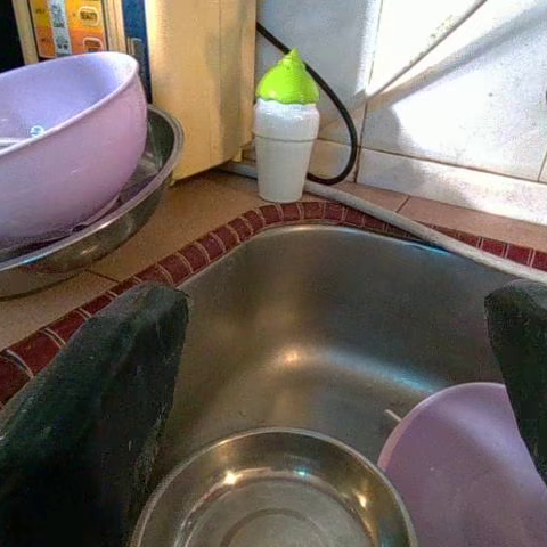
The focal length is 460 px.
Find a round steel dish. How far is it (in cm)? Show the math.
Pixel: (277, 487)
Opposite edges: (157, 487), (392, 487)
Size in the image = 392 - 157 = 235 px
Real size ≈ 14.6 cm
Depth = focal length × real size / size in the image = 460 × 14.6 / 235 = 28.6 cm
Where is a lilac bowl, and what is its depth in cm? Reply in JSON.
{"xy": [32, 188], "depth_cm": 20.1}
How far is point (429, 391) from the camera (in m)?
0.374
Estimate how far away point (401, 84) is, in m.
0.404
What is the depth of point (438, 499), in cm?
28.3
